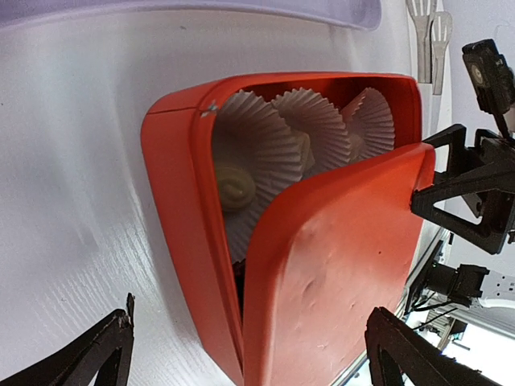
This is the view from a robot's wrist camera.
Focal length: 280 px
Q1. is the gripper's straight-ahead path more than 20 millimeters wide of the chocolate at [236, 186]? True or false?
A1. True.

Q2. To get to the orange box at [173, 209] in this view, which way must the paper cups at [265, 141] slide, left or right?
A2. Left.

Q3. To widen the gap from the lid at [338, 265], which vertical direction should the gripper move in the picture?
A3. Down.

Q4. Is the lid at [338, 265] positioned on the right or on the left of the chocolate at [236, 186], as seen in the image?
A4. Right.

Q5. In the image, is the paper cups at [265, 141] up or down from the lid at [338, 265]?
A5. Up.

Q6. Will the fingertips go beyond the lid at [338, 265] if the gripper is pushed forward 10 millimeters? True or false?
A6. False.

